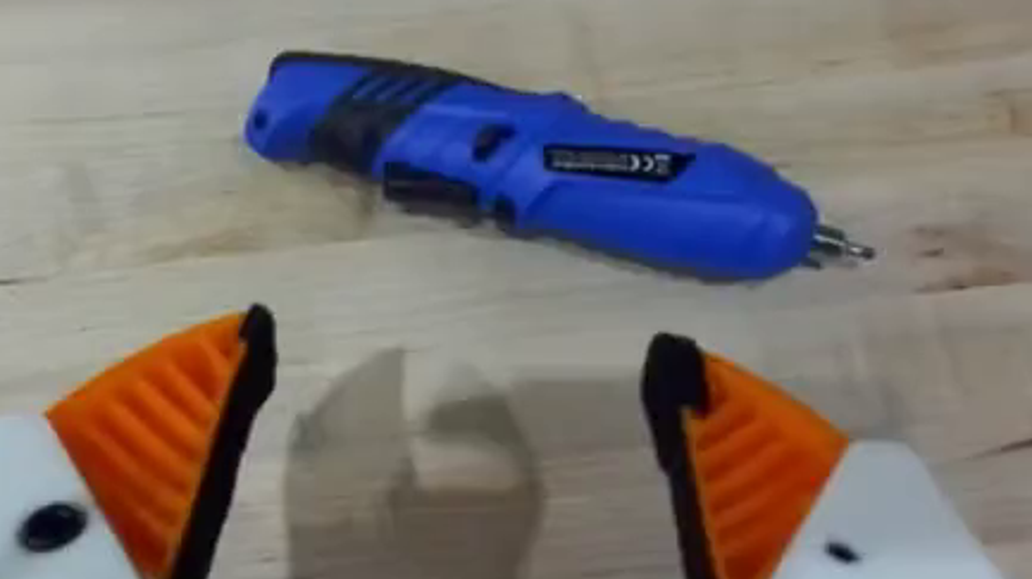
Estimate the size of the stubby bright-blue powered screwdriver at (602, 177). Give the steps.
True span ≈ 22.1 cm
Opposite edges: (257, 97), (844, 234)
Span in pixels = √((844 − 257)² + (234 − 97)²) = 603 px
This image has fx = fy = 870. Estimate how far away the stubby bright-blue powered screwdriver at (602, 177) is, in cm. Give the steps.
Distance from the camera = focal length × true span ÷ span in pixels = 870 × 22.1 ÷ 603 = 31.9 cm
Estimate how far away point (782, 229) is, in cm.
29.2
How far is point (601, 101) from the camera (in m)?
0.346
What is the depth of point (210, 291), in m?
0.334
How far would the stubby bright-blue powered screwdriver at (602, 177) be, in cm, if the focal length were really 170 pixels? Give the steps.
Distance from the camera = focal length × true span ÷ span in pixels = 170 × 22.1 ÷ 603 = 6.2 cm
